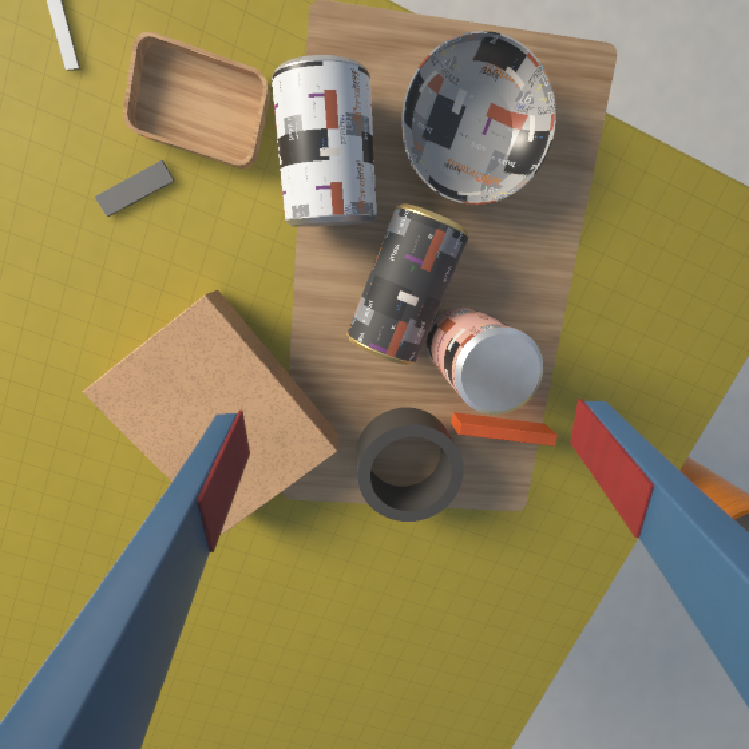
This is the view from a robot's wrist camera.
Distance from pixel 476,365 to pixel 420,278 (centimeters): 8.7
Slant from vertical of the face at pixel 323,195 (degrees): 83
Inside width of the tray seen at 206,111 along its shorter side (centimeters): 6.7
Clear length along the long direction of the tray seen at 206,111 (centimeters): 9.7
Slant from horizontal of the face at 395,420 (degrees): 89
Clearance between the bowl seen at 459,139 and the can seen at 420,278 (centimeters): 1.7
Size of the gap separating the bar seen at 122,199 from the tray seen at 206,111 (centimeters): 1.3
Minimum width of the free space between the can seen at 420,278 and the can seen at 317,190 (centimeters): 1.3
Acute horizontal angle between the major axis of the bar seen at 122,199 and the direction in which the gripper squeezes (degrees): 25
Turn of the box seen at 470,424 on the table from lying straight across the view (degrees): 9
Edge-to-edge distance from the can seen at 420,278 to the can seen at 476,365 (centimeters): 0.8
